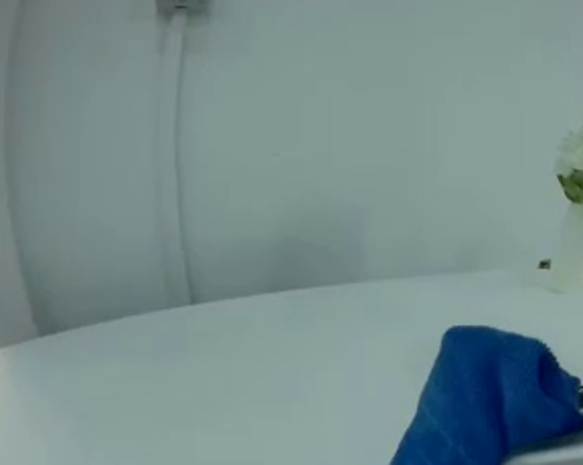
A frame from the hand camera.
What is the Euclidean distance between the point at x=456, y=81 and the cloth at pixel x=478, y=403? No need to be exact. 0.77 metres.
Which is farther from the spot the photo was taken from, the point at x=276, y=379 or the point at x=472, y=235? The point at x=472, y=235.
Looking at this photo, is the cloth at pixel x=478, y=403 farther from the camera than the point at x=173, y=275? No.
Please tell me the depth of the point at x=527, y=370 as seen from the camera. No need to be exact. 0.08 metres.
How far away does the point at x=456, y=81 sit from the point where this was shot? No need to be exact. 0.65 metres.
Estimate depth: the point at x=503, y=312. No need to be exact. 0.34 metres.
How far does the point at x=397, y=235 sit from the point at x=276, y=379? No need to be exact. 0.51 metres.
